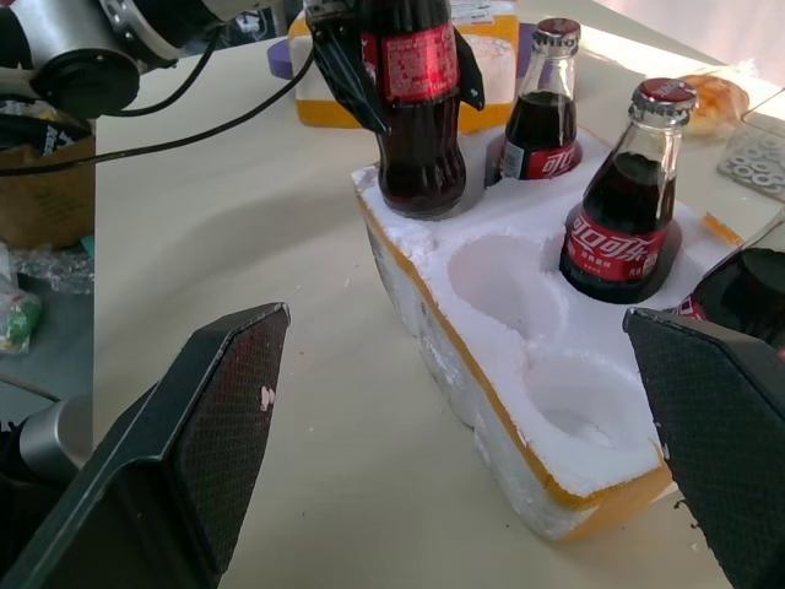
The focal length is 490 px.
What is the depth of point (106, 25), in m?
0.297
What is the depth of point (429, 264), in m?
0.279
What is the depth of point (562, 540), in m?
0.257
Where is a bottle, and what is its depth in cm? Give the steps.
Location: (617, 232)
Endpoints: (597, 298), (659, 78)
Apparent size = √((659 − 597)² + (298 − 78)²) = 229 px
Real size ≈ 11.2 cm
Distance = focal length × real size ÷ apparent size = 490 × 11.2 ÷ 229 = 24.0 cm
